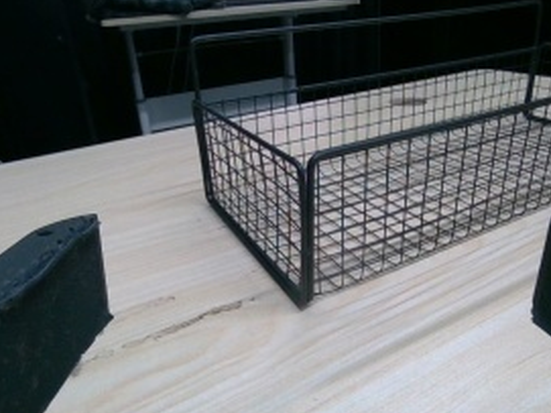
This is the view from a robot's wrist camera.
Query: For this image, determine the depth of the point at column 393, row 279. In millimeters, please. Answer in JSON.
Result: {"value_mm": 237}
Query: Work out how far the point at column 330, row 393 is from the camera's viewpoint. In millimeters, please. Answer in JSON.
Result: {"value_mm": 175}
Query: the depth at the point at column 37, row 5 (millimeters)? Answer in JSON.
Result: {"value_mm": 1749}
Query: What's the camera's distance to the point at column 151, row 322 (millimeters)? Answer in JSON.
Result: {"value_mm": 221}
